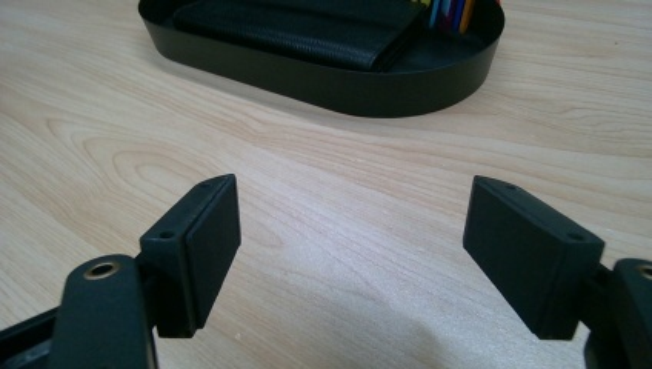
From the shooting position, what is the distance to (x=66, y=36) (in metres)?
0.309

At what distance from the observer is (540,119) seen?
19.3cm

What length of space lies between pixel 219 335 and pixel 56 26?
364 millimetres

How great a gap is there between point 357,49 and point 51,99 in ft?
0.733

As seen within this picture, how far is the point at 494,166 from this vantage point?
171mm

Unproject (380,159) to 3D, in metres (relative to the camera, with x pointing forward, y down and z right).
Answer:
(0.180, -0.013, 0.030)

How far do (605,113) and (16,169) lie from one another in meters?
0.345

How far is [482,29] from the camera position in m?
0.241

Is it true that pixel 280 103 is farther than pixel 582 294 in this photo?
Yes

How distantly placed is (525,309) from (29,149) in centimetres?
26.8

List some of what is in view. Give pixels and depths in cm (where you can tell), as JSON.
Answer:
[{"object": "key tags", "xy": [452, 13]}, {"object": "tray wall", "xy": [346, 82], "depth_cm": 18.9}, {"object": "wallet", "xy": [308, 29], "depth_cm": 23.7}]

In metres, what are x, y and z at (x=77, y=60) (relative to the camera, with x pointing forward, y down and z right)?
(0.277, -0.103, -0.207)

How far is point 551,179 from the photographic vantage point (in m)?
0.163

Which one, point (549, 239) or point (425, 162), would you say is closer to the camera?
point (549, 239)

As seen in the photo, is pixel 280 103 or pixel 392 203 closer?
pixel 392 203

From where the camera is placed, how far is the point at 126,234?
159mm

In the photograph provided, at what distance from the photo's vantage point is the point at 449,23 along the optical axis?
0.251 m

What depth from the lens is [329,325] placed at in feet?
0.411
